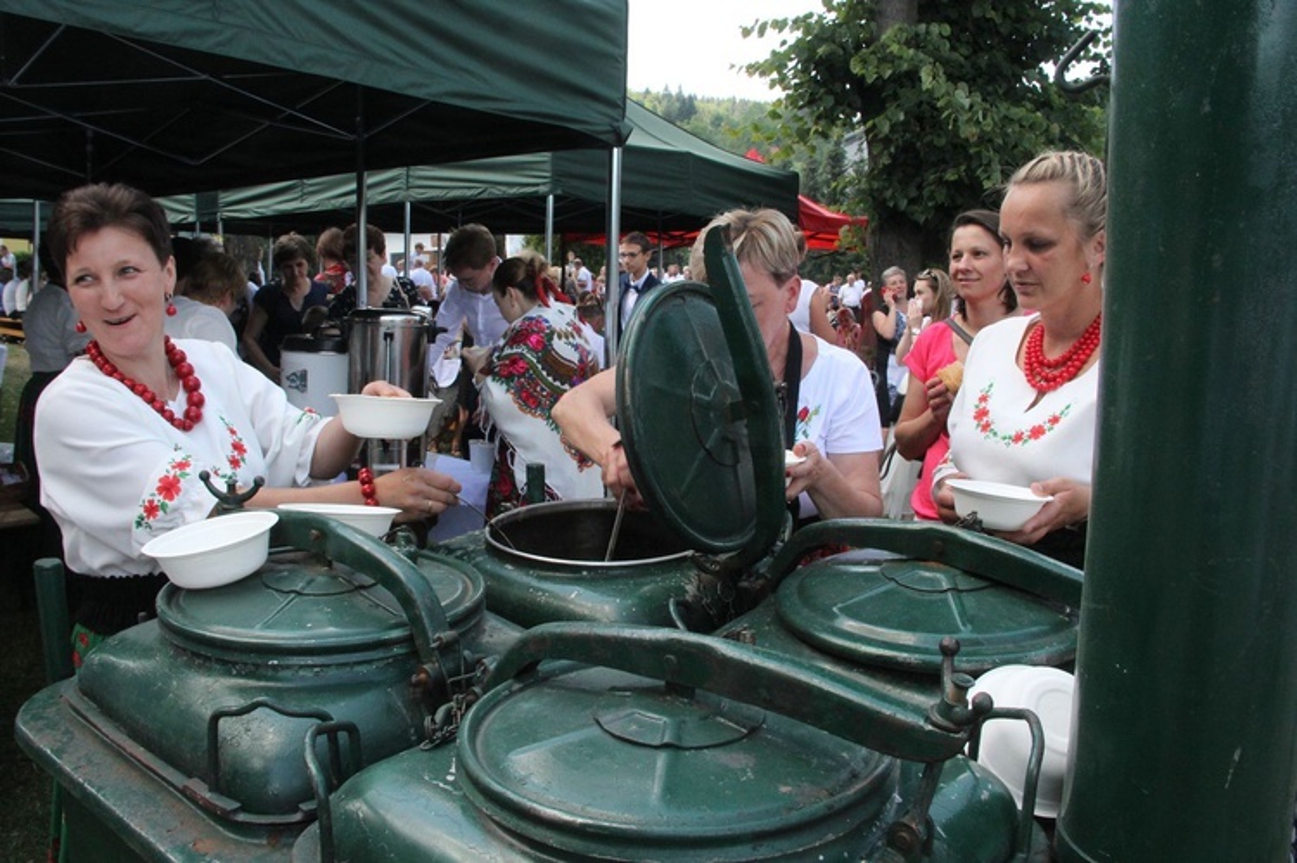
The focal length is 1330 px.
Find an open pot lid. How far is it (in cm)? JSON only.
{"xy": [704, 412], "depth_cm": 176.2}
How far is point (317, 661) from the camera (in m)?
1.493
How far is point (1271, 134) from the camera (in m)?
1.048
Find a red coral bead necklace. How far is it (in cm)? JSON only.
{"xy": [153, 396], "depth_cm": 213.0}
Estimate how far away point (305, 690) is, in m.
1.483
